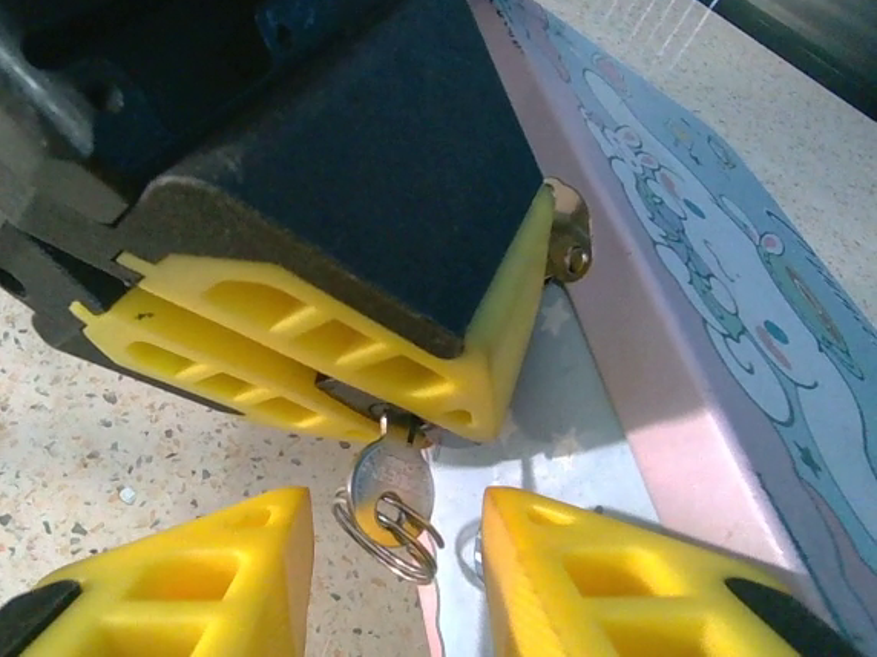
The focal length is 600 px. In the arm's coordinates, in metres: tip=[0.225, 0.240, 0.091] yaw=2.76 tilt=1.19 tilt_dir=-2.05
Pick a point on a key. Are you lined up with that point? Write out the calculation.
Key: at (388, 492)
Where the gripper would land if it went straight down: (382, 537)
Gap right in the image ≈ 0.000 m
Gap up in the image ≈ 0.006 m
Image right, in the arm's axes = (cos(yaw), sin(yaw)) = (cos(2.76), sin(2.76)) = (-0.928, 0.372)
Image up, in the arm's axes = (-sin(yaw), cos(yaw)) = (-0.372, -0.928)
Move = gap right * image right + gap up * image up = 0.000 * (-0.928, 0.372) + 0.006 * (-0.372, -0.928) = (-0.002, -0.006) m
Target = tip + move = (0.225, 0.240) + (-0.002, -0.006) = (0.223, 0.234) m
Length of the move = sqrt((-0.002)^2 + (-0.006)^2) = 0.006 m
Lined up (within 0.02 m)? 0.006 < 0.02, so yes
